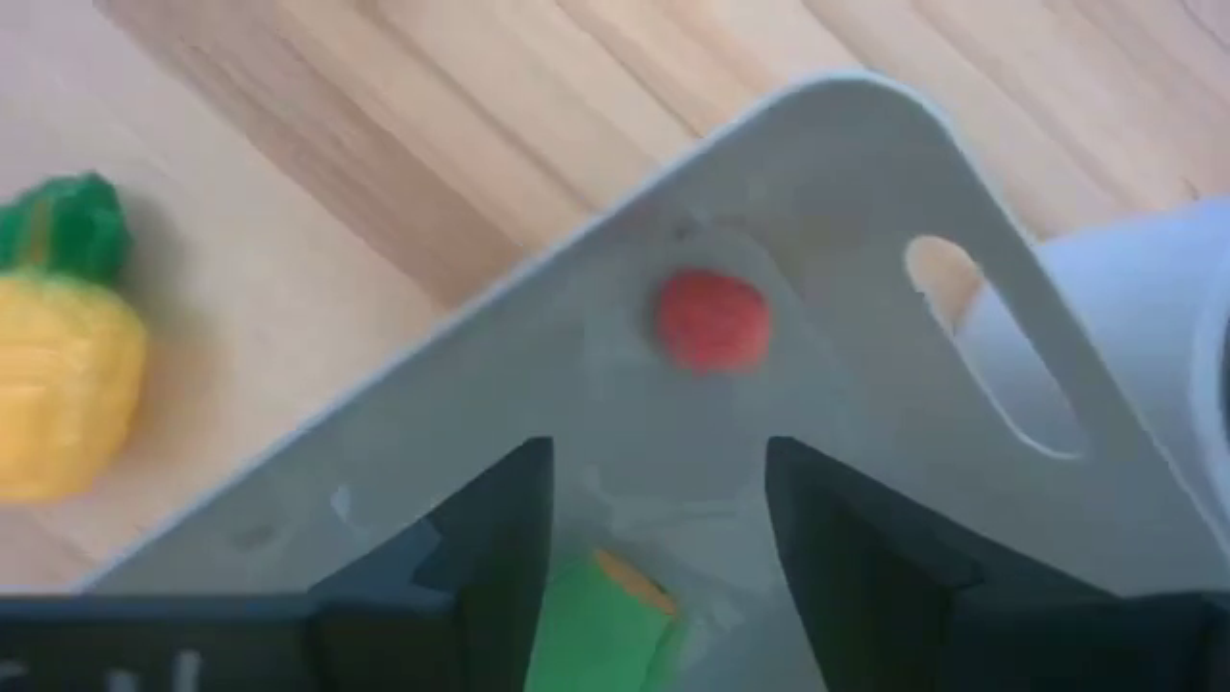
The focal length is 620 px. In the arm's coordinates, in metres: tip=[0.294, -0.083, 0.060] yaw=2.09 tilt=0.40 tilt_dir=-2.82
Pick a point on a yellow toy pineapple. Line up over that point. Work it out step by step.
Yellow toy pineapple: pixel (70, 325)
Where the gripper would land: (624, 419)
Offset right in the image ~ -0.128 m
Offset up in the image ~ 0.024 m
Image right, in the arm's axes = (cos(yaw), sin(yaw)) = (cos(2.09), sin(2.09)) = (-0.496, 0.868)
Image up, in the arm's axes = (-sin(yaw), cos(yaw)) = (-0.868, -0.496)
Move = offset right * image right + offset up * image up = -0.128 * (-0.496, 0.868) + 0.024 * (-0.868, -0.496) = (0.043, -0.123) m
Target = tip + move = (0.294, -0.083) + (0.043, -0.123) = (0.337, -0.206) m
Distance to move = sqrt(0.043**2 + (-0.123)**2) = 0.130 m
Lined up before moving (within 0.02 m)? 0.130 >= 0.02, so no
